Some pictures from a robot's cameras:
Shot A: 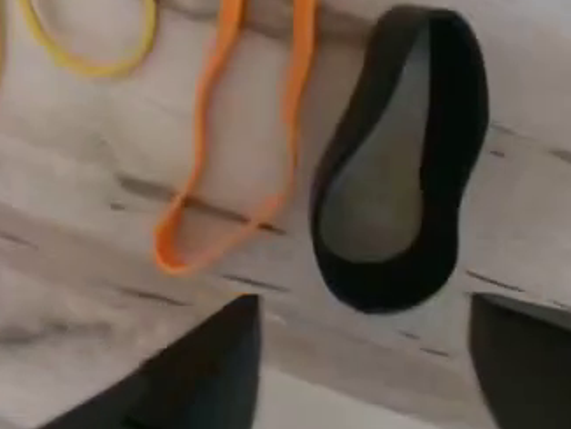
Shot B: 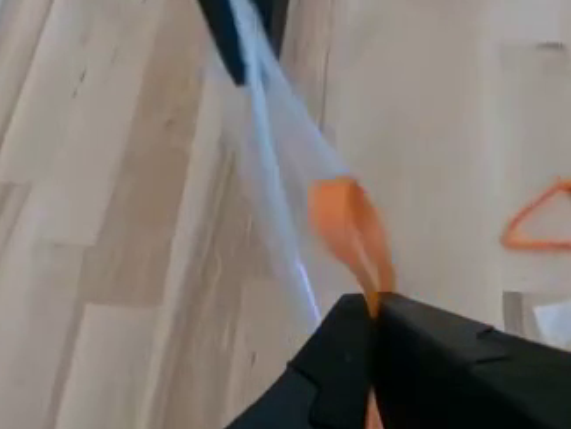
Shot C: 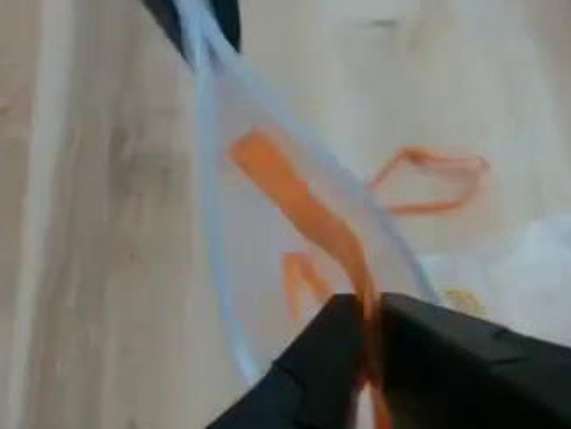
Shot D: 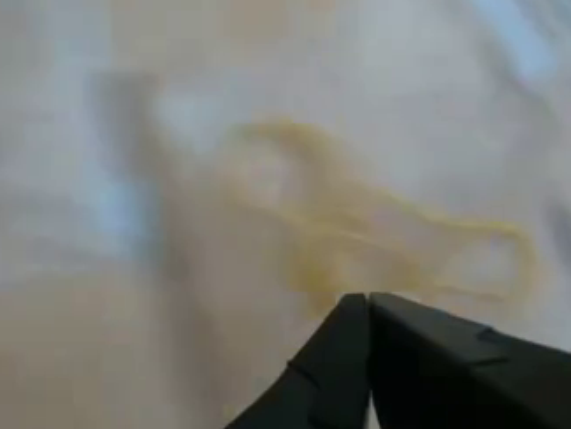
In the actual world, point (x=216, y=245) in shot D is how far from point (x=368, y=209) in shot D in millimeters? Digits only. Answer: 49
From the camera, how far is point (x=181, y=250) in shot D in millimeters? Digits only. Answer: 163
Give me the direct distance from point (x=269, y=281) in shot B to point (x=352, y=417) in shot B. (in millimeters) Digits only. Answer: 246
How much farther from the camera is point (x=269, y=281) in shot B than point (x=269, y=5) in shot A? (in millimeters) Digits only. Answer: 198
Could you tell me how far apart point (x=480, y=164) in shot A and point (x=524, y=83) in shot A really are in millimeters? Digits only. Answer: 18
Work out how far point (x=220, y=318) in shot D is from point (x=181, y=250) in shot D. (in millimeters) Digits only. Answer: 22
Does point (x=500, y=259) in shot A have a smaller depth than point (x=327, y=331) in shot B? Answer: No.
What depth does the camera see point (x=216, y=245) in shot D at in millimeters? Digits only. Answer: 165
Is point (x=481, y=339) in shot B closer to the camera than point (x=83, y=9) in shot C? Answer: Yes.
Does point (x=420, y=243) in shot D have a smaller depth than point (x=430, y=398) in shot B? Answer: No.
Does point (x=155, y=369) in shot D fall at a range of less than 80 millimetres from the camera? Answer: No.
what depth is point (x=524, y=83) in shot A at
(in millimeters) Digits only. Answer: 108
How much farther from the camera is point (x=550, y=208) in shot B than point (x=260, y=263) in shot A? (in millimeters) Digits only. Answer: 170
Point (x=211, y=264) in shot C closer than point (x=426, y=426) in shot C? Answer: No.
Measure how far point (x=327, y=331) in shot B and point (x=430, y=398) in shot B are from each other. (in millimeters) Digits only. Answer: 20
